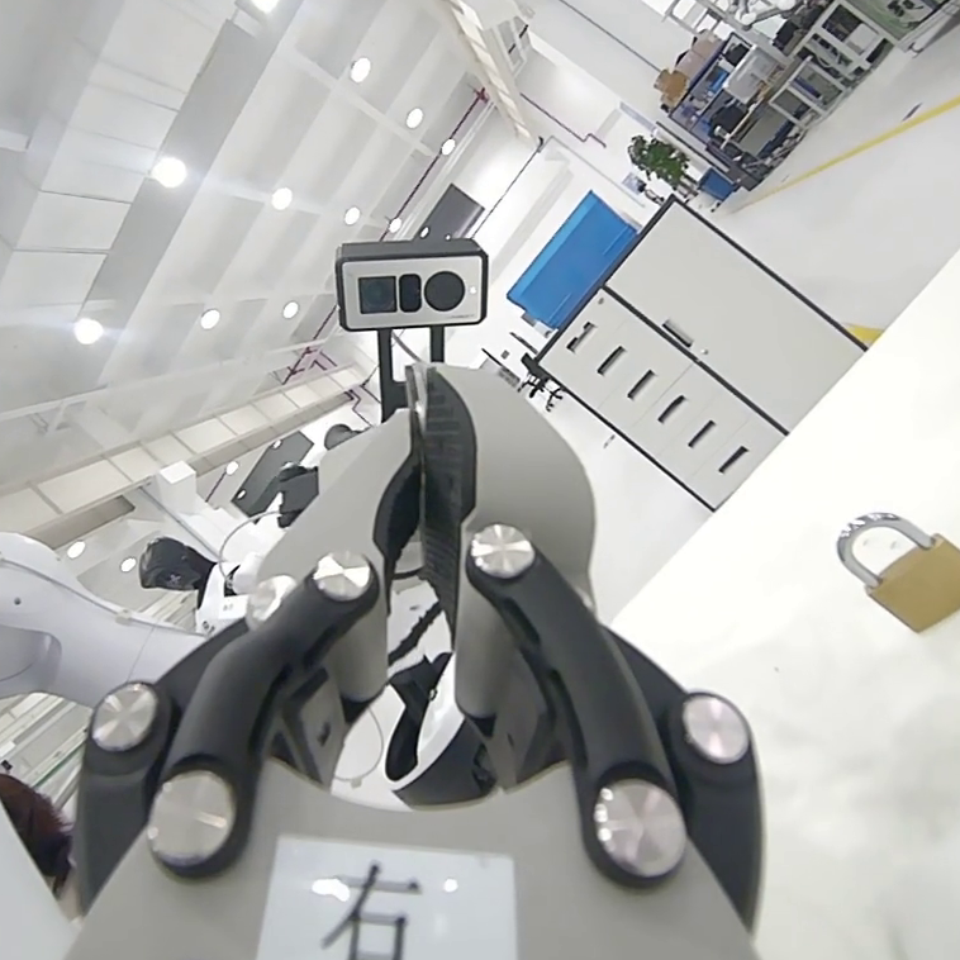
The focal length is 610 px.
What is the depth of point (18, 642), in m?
0.507
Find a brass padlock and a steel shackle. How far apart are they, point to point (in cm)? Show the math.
Brass padlock: at (935, 576), depth ≈ 27.4 cm
Steel shackle: at (873, 521), depth ≈ 28.1 cm
Gap across the image ≈ 3.6 cm
Depth gap = 28.1 − 27.4 = 0.7 cm
Straight-line distance = √(gap across the image² + depth gap²) = √(3.6² + 0.7²) = 3.7 cm
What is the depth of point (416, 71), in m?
5.467
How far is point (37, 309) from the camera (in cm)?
375.0
